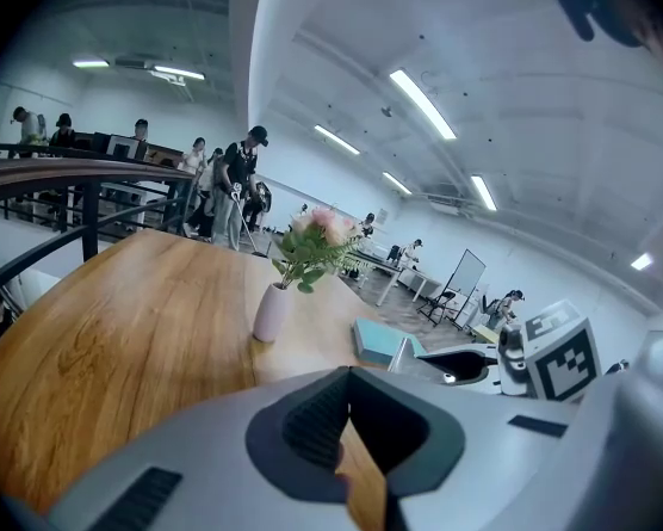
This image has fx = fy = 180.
Between point (283,333) and point (466,292), the one that lies farther from the camera is point (466,292).
As the crow flies, point (466,292) to point (475,158) is 286 centimetres.
Between point (214,302) and point (274,140), the one that lies farther from the camera is point (274,140).
Judging by eye, point (483,288) is 340 centimetres from the camera.
From the viewpoint of this photo, point (348,238) is 32 centimetres away.
The segment joining point (348,238) and point (214,302) has a length of 36 centimetres.
